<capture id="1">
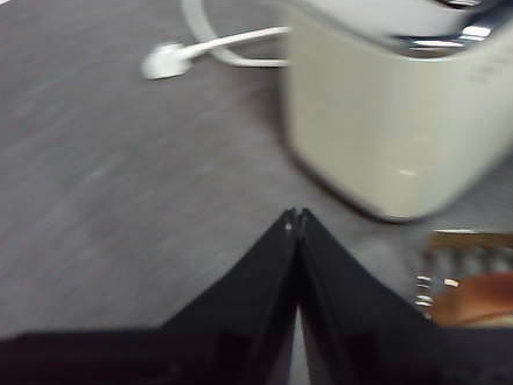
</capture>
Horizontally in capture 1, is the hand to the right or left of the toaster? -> Left.
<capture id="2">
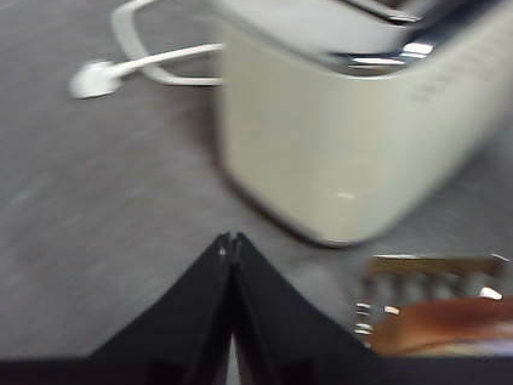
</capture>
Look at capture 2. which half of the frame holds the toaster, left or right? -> Right.
